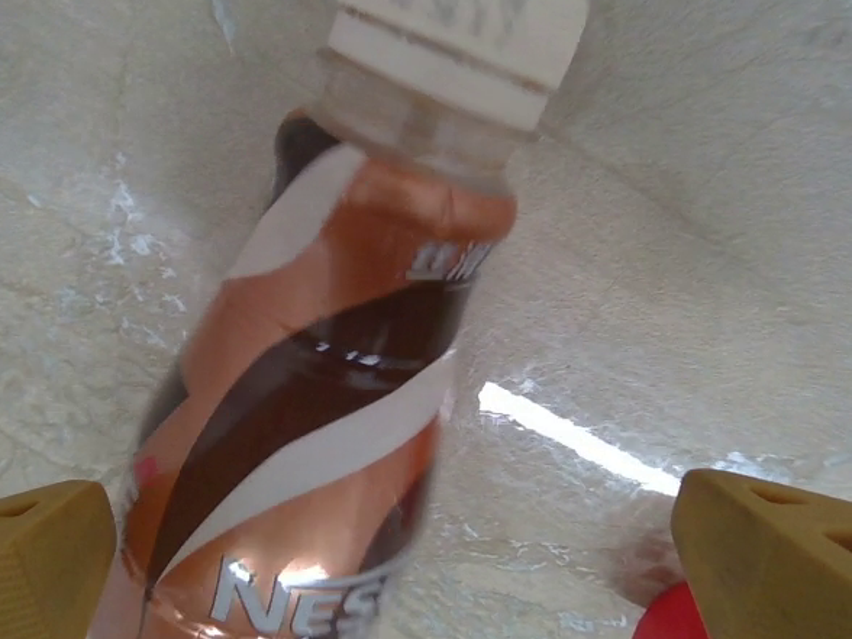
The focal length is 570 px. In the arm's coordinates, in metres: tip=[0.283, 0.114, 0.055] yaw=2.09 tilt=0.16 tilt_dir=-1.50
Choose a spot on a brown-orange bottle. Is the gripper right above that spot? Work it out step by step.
Brown-orange bottle: at (287, 455)
Spot straight below the gripper: (412, 374)
Offset right in the image ≈ -0.014 m
Offset up in the image ≈ 0.014 m, ignoring height (the point only appears below the landing spot because of the viewpoint)
Image right, in the arm's axes = (cos(yaw), sin(yaw)) = (cos(2.09), sin(2.09)) = (-0.496, 0.868)
Image up, in the arm's axes = (-sin(yaw), cos(yaw)) = (-0.868, -0.496)
Move = offset right × image right + offset up × image up = -0.014 × (-0.496, 0.868) + 0.014 × (-0.868, -0.496) = (-0.005, -0.019) m
Target = tip + move = (0.283, 0.114) + (-0.005, -0.019) = (0.278, 0.095) m
Distance to move = √((-0.005)² + (-0.019)²) = 0.01965 m
Lined up (within 0.02 m)? 0.01965 < 0.02, so yes
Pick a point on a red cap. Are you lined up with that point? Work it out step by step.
Red cap: at (670, 622)
Spot straight below the gripper: (412, 374)
Offset right in the image ≈ 0.065 m
Offset up in the image ≈ -0.058 m
Image right, in the arm's axes = (cos(yaw), sin(yaw)) = (cos(2.09), sin(2.09)) = (-0.496, 0.868)
Image up, in the arm's axes = (-sin(yaw), cos(yaw)) = (-0.868, -0.496)
Move = offset right × image right + offset up × image up = 0.065 × (-0.496, 0.868) + (-0.058) × (-0.868, -0.496) = (0.018, 0.085) m
Target = tip + move = (0.283, 0.114) + (0.018, 0.085) = (0.301, 0.199) m
Distance to move = √(0.018² + 0.085²) = 0.087 m
Lined up (within 0.02 m)? 0.087 ≥ 0.02, so no
